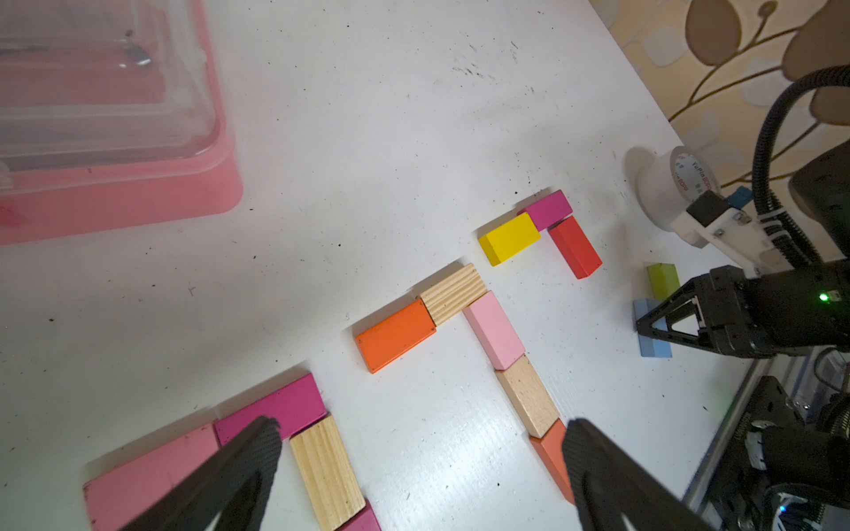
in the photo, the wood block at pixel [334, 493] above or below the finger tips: below
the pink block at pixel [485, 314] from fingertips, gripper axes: right 5.4 cm, then down 6.5 cm, then forward 15.1 cm
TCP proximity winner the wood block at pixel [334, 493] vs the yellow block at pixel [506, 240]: wood block
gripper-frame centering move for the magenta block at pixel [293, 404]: left 8.6 cm, then down 7.7 cm
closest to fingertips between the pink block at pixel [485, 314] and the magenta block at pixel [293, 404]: magenta block
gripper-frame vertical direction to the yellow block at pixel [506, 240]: down
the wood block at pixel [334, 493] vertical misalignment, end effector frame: down 12.0 cm
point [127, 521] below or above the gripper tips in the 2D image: below
